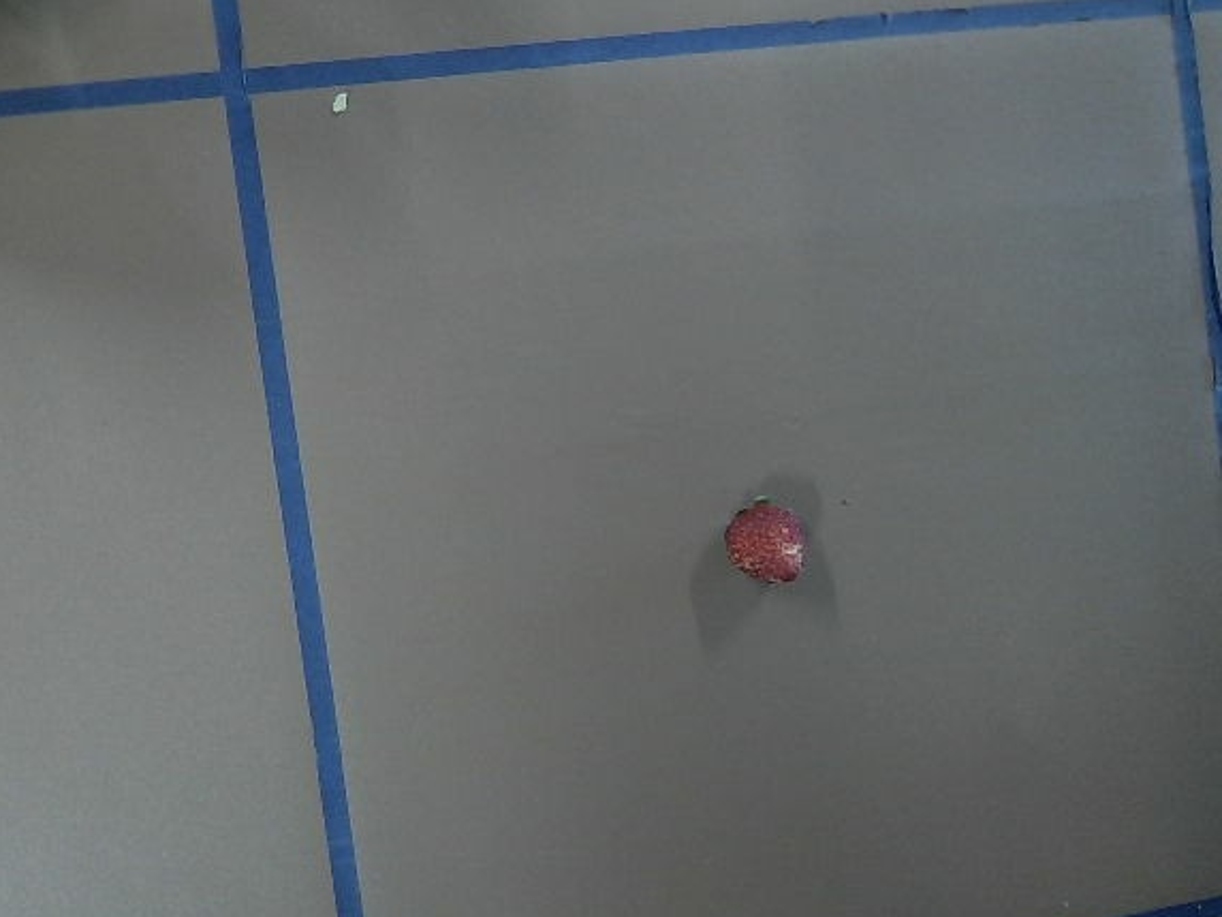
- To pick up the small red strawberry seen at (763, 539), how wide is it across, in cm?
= 3.0
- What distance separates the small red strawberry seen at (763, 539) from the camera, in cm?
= 38.2
